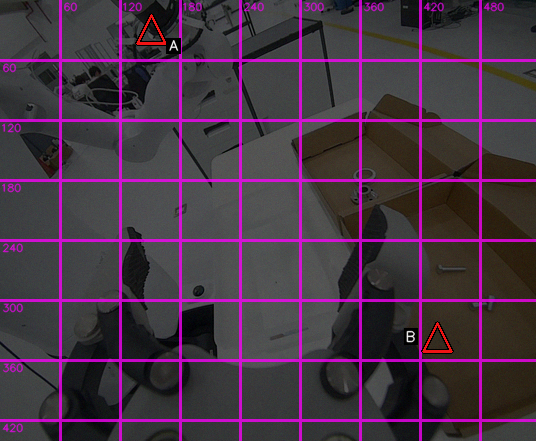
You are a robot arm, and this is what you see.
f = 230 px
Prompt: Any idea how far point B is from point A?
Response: about 59.9 cm

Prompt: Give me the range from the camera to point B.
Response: about 32.1 cm

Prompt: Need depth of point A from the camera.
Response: about 30.9 cm

